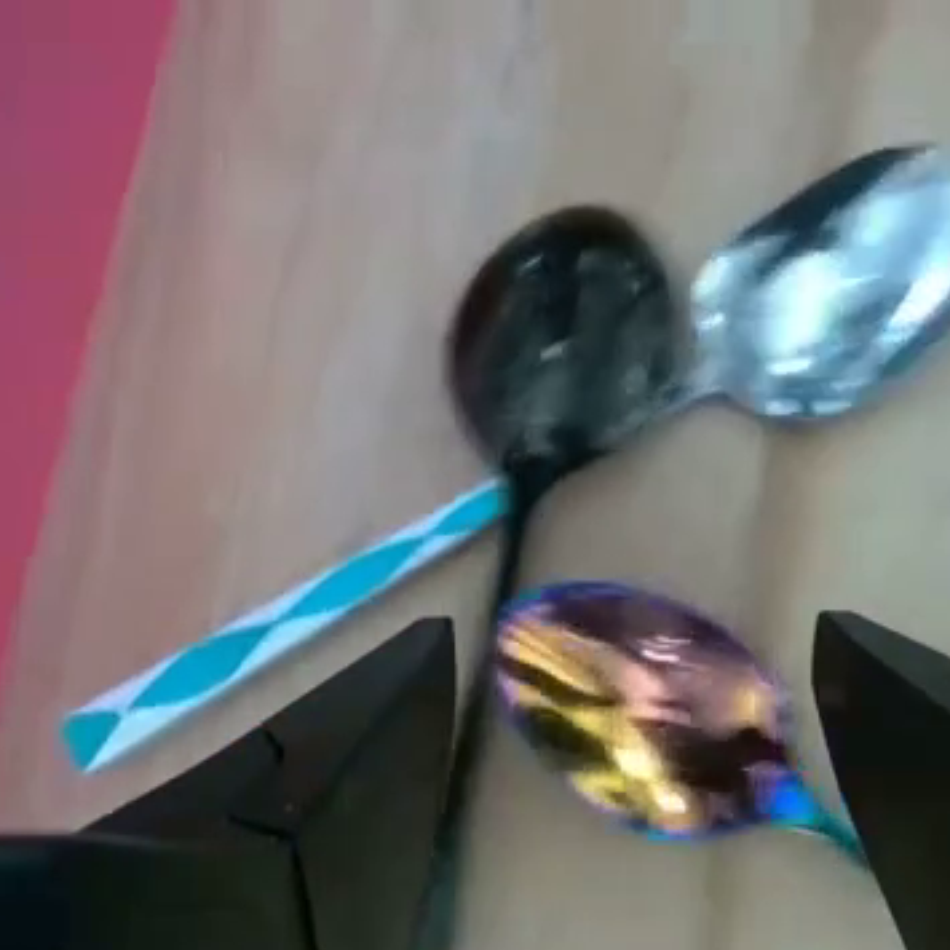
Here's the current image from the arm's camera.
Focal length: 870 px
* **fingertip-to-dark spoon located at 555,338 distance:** 0.060 m.
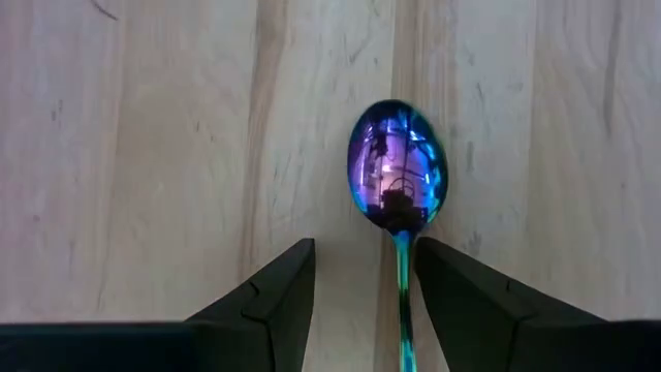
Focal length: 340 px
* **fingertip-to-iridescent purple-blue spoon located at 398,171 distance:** 0.031 m.
